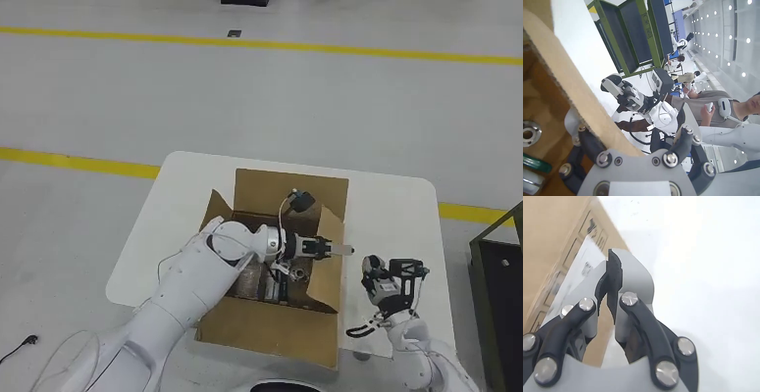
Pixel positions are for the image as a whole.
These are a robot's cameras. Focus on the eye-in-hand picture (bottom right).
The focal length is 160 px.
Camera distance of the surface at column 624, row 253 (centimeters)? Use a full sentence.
The camera sees the surface at column 624, row 253 at a depth of 11 cm.
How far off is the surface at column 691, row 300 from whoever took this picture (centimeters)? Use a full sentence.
In this image, the depth of the surface at column 691, row 300 is roughly 26 cm.
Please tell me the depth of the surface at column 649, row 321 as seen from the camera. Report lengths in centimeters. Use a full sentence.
From where the picture was taken, the surface at column 649, row 321 is about 8 cm away.
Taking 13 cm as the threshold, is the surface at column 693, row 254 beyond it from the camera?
Yes
